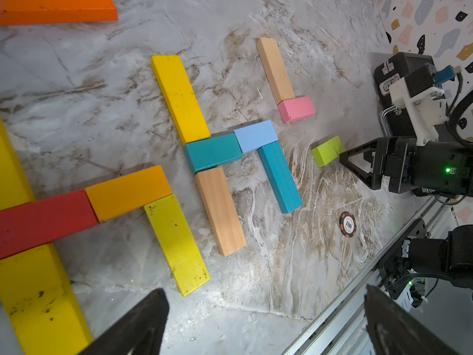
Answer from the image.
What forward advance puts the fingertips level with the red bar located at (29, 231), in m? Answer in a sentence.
The fingertips would draw even with the red bar located at (29, 231) after a forward move of 0.052 m.

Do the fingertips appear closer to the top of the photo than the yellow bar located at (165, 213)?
No.

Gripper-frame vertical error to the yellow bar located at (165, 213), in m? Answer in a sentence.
The gripper's vertical error to the yellow bar located at (165, 213), expressed in its own frame, is 0.021 m down.

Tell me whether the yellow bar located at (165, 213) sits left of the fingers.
Yes

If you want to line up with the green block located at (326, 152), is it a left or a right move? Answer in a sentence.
To grasp the green block located at (326, 152), the jaws have to slide right.

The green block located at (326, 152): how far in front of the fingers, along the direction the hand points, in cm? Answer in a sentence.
Along where the gripper points, the separation between its tips and the green block located at (326, 152) is 24.6 cm.

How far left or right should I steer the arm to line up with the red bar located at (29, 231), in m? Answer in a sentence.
The TCP must translate sideways to align with the red bar located at (29, 231), by 0.170 m left.

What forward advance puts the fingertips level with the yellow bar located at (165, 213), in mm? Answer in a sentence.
The fingertips would draw even with the yellow bar located at (165, 213) after a forward move of 96 mm.

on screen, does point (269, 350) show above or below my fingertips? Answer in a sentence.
Point (269, 350) appears below the fingertips in the image.

